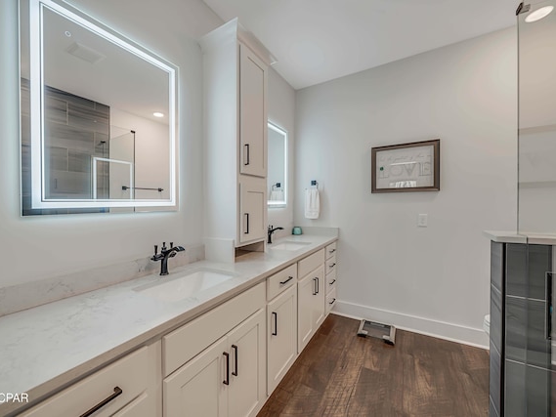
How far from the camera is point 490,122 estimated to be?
82.9 inches

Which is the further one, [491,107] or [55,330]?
[491,107]

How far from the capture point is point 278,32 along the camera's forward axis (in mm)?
2060

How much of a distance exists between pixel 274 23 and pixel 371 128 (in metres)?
1.38

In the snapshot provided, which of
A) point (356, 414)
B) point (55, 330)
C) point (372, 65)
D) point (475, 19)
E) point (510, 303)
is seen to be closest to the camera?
point (55, 330)

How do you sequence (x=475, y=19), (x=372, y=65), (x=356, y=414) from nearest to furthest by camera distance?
(x=356, y=414) < (x=475, y=19) < (x=372, y=65)

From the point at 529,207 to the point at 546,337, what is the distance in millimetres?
633

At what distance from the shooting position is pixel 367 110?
2.60 meters

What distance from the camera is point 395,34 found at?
2098 millimetres

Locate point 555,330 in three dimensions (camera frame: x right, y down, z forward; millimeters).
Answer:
(1274, 563, 1136)

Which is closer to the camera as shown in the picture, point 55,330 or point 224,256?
point 55,330

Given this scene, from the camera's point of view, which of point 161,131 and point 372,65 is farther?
point 372,65

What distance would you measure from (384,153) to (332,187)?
0.64 meters

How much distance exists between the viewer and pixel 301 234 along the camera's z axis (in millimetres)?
2982

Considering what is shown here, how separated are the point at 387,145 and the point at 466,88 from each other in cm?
76

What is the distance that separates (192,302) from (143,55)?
1.42 m

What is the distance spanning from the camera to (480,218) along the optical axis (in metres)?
2.15

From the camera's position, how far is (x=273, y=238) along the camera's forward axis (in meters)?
2.66

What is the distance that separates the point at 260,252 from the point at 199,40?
5.38 feet

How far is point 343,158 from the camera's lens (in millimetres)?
2738

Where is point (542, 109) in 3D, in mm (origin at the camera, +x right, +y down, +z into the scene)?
(1464, -547, 1367)

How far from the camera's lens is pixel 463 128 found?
2.20m

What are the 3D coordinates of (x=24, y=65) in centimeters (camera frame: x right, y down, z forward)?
(-102, -57, 92)
